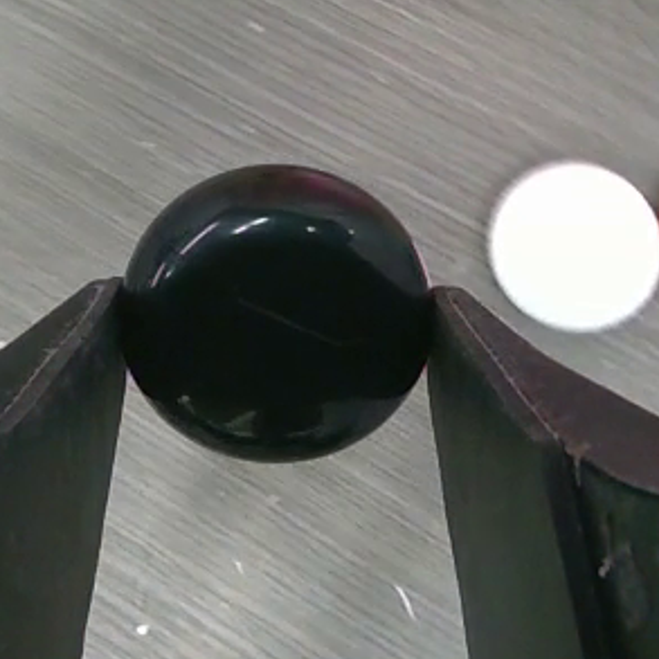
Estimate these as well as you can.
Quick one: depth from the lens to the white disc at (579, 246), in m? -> Looks like 0.255m.
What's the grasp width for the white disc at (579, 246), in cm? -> Roughly 4.9cm.
